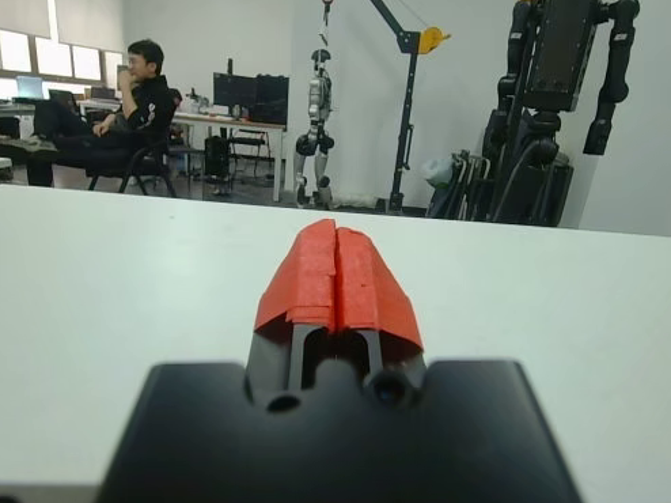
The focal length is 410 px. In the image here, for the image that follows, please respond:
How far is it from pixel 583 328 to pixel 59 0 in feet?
14.93

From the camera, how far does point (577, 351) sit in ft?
1.00

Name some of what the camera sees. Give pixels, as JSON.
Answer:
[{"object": "seated person", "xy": [132, 121]}]

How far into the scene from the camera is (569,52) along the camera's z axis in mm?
1267

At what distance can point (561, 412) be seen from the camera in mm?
234

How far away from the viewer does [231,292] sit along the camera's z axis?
33.9 cm

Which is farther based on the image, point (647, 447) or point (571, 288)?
point (571, 288)

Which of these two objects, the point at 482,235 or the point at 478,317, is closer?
the point at 478,317

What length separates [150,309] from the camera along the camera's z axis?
11.73 inches

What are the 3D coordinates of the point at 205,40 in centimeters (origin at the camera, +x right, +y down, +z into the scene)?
(-115.1, -187.1, 372.4)

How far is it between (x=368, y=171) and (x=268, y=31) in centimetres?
184.1

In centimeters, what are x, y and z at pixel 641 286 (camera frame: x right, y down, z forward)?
(34.7, 3.9, 46.0)

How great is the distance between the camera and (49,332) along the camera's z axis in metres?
0.26

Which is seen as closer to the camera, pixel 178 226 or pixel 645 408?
pixel 645 408

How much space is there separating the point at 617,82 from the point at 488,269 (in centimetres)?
107.9

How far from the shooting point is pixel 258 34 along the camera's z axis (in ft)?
11.97

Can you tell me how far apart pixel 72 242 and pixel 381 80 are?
243.1cm

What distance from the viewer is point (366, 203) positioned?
8.871 feet
